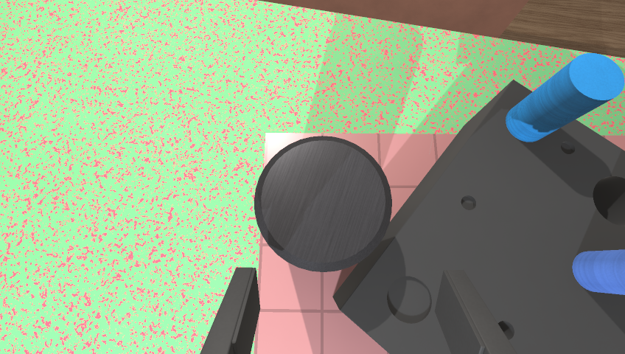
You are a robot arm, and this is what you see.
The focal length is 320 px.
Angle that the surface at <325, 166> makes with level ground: 0 degrees
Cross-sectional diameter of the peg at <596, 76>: 0.03 m
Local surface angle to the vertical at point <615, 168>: 90 degrees
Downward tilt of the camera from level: 75 degrees
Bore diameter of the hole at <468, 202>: 0.01 m
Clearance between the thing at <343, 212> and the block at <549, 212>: 0.01 m
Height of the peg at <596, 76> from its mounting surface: 0.05 m
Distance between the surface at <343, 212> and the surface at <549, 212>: 0.14 m
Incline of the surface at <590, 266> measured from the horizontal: 90 degrees
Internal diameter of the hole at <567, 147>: 0.01 m
